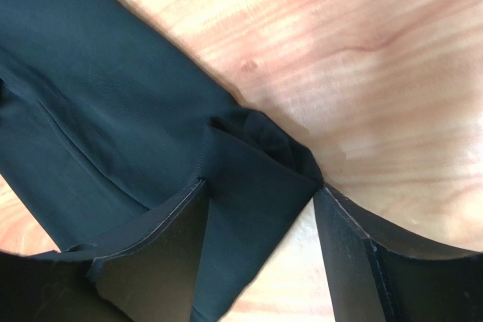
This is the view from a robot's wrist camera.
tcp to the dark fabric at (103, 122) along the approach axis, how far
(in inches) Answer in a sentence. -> The remaining forward travel before the fingers are even with the dark fabric at (103, 122) is 2.5 in.
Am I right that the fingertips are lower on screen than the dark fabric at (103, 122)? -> Yes.
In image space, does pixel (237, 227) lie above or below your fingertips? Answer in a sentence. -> In the picture, pixel (237, 227) is below the fingertips.
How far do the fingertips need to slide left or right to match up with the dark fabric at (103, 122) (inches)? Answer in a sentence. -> The off-center distance of the dark fabric at (103, 122) from the gripper centerline is 4.1 in left.
